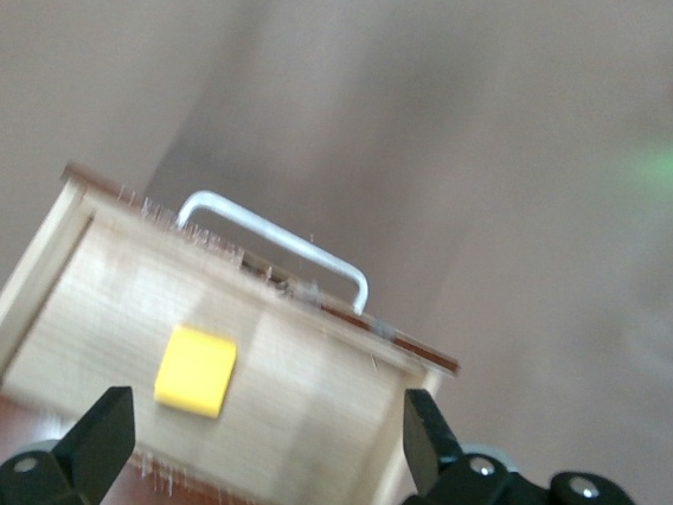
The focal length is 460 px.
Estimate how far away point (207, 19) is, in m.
0.53
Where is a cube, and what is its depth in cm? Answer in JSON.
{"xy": [196, 371], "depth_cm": 34.1}
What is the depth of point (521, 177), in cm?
57.0
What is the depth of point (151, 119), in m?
0.51
